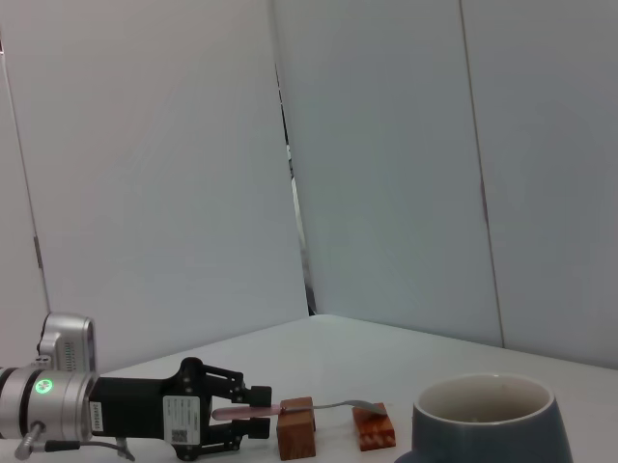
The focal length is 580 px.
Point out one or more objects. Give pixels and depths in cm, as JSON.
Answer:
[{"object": "pink spoon", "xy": [290, 410], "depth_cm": 51.8}]

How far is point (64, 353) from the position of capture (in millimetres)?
515

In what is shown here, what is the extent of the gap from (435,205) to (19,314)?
58.5 cm

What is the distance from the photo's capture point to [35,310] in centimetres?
81.9

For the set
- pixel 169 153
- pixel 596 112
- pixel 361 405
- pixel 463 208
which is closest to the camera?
pixel 361 405

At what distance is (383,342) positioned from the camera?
812 millimetres

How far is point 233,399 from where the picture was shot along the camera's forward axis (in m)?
0.508

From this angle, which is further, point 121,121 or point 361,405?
point 121,121

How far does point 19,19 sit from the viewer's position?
2.668 feet

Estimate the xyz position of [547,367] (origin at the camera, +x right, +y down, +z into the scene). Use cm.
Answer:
(24.8, 14.5, 63.1)

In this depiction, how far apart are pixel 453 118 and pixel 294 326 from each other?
1.466ft

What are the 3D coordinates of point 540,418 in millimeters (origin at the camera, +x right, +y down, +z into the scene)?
(118, 97, 310)

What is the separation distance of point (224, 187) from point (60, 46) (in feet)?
1.019

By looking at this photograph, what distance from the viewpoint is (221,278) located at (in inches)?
37.67

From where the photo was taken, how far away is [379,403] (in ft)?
1.739

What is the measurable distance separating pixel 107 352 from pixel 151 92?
0.398 meters

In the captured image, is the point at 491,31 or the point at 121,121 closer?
the point at 491,31

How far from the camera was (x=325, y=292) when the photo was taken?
102.9 cm
